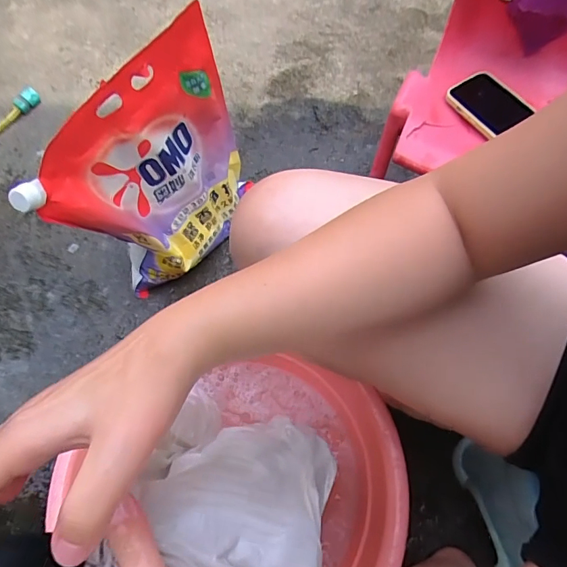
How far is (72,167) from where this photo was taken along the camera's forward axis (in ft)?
1.759

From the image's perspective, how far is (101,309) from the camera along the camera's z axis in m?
0.790

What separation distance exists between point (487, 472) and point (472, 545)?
12.9 cm

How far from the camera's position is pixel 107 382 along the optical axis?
0.625ft

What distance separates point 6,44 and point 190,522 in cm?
126.1

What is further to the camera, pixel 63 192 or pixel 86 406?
pixel 63 192

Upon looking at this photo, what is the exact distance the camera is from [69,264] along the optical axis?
0.819 m

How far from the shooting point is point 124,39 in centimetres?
102.1

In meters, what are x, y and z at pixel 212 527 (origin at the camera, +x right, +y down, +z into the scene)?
(-0.039, 0.133, 0.229)

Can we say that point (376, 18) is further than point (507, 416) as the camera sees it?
Yes

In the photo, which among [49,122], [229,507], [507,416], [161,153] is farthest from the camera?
[49,122]

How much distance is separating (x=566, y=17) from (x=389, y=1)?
0.625m

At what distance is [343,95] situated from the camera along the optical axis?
94.1cm

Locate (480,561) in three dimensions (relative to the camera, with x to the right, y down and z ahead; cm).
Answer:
(27.2, 38.5, 58.4)

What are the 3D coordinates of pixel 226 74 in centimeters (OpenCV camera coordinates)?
(-13.0, -47.5, 95.8)

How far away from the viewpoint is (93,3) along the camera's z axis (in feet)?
3.543

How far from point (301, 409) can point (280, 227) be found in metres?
0.401

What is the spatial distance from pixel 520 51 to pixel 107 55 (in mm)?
883

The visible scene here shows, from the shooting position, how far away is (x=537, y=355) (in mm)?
355

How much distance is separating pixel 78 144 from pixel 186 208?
213mm

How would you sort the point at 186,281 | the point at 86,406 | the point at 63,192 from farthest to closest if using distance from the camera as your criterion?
the point at 186,281, the point at 63,192, the point at 86,406

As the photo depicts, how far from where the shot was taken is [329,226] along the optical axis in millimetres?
281

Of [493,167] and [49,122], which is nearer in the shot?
[493,167]
